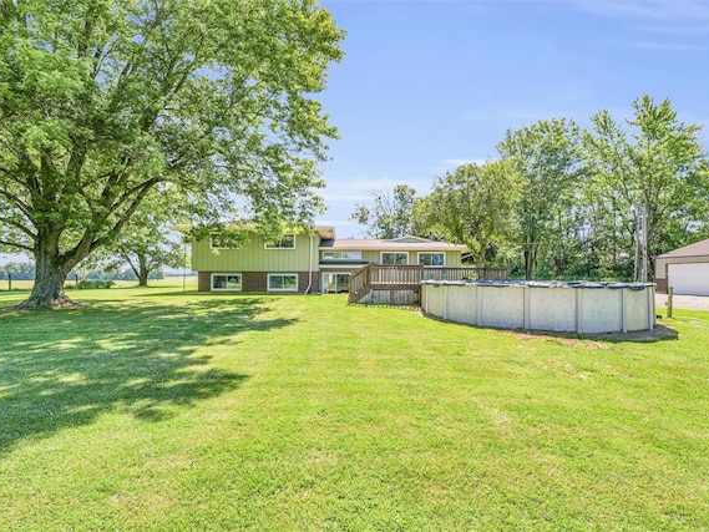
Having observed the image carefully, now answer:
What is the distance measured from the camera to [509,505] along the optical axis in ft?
8.58

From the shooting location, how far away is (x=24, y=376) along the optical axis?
501 cm

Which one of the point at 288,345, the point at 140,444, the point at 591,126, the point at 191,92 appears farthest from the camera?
the point at 591,126

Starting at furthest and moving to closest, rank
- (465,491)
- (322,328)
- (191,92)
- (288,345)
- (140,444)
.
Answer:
(191,92)
(322,328)
(288,345)
(140,444)
(465,491)

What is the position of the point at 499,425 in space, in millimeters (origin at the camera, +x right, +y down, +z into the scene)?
(1442, 1595, 3801)

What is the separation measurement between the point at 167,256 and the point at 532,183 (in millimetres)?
35507

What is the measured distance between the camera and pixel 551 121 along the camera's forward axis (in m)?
36.6

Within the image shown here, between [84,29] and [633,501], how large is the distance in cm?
1649

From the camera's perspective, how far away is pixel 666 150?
98.1 feet

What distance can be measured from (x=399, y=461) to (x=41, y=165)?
1567cm

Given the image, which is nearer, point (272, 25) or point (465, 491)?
point (465, 491)

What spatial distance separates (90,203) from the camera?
12330mm

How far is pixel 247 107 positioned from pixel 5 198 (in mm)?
9097

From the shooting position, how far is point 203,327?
934 centimetres

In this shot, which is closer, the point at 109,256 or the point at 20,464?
the point at 20,464

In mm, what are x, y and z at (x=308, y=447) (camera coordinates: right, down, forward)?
(-402, 1579, 3268)

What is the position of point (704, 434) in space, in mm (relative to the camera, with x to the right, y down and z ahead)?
(3434, 1651, 3770)

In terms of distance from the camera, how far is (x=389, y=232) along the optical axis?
47090 mm

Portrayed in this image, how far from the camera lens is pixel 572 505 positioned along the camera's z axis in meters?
2.63

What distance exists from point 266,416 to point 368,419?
1.05 meters

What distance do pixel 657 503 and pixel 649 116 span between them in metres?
37.3

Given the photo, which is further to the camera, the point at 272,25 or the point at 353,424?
the point at 272,25

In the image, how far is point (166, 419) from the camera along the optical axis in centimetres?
376
